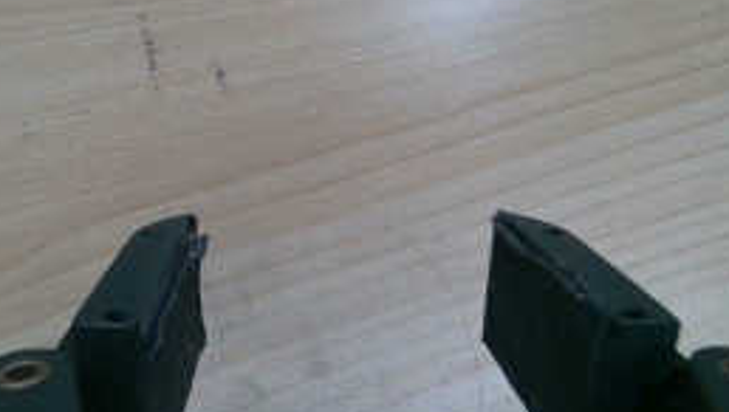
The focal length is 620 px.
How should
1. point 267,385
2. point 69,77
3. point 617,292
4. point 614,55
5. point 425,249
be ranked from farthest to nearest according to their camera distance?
point 614,55 > point 69,77 > point 425,249 > point 267,385 > point 617,292

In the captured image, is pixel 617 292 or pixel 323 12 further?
pixel 323 12

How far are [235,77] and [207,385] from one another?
0.101 m

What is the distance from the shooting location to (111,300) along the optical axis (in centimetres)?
7.2

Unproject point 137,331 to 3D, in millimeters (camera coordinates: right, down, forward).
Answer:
(-26, 14, 68)

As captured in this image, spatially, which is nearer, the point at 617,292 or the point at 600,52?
the point at 617,292

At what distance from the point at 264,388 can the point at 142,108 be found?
0.098 meters

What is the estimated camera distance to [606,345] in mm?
77

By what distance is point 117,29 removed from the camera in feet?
0.674

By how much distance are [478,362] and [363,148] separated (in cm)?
7.1

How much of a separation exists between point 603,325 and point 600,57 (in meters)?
0.159

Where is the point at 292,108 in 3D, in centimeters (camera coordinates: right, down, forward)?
(-2.3, -3.0, 19.2)

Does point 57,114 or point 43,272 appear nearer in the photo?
point 43,272

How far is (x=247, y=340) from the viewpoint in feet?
0.493

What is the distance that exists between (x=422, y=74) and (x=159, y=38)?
0.294ft

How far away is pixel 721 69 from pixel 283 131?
0.143m

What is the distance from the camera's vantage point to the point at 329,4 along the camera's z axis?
22.0 cm

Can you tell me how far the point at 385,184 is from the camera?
180 millimetres

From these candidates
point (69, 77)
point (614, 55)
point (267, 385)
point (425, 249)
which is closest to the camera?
point (267, 385)

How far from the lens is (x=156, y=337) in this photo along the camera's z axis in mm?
73

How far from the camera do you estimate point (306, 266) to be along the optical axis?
0.163 metres

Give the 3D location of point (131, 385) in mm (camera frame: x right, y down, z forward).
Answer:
(-27, 21, 68)

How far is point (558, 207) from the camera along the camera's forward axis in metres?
0.180
